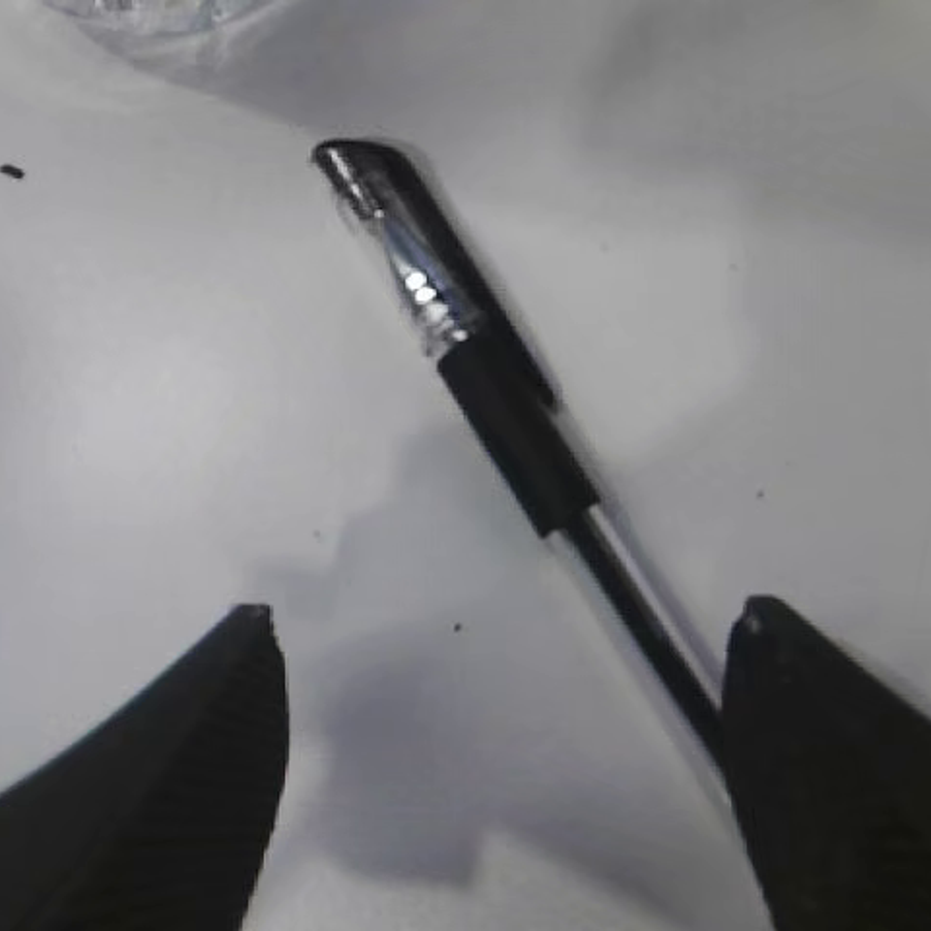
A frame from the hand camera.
The camera sees the black grip at pixel (516, 431) at a depth of 13.8 cm.
Pointing the fingers straight at the black grip at pixel (516, 431) calls for a shift of 0.3 cm to the right and 1.6 cm up.
